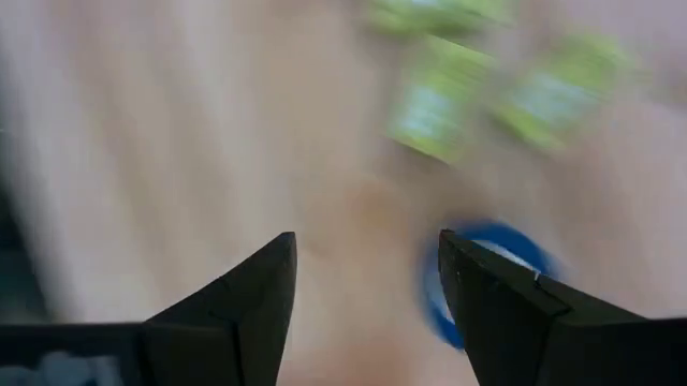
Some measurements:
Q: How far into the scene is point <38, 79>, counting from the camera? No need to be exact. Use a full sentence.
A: Along the camera's viewing axis, point <38, 79> is 23 centimeters out.
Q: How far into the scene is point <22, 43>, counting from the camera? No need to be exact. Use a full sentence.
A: Along the camera's viewing axis, point <22, 43> is 23 centimeters out.
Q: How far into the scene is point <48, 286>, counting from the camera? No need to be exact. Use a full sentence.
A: Along the camera's viewing axis, point <48, 286> is 24 centimeters out.
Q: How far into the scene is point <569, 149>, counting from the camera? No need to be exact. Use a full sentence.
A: Along the camera's viewing axis, point <569, 149> is 17 centimeters out.
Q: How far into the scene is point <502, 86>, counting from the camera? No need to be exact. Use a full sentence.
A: Along the camera's viewing axis, point <502, 86> is 17 centimeters out.
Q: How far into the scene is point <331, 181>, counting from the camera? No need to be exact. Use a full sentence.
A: Along the camera's viewing axis, point <331, 181> is 19 centimeters out.
